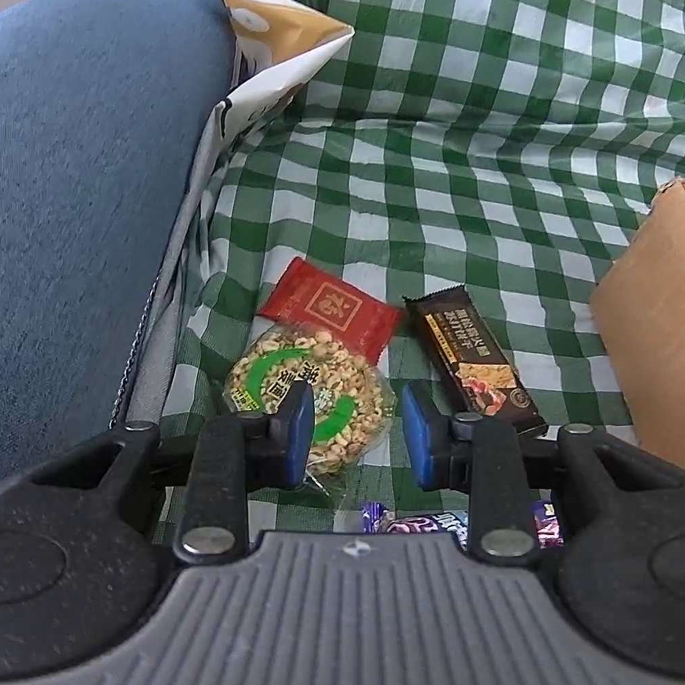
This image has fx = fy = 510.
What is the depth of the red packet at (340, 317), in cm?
32.5
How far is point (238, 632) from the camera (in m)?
0.041
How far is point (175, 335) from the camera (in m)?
0.274
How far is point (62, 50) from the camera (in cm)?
21.2
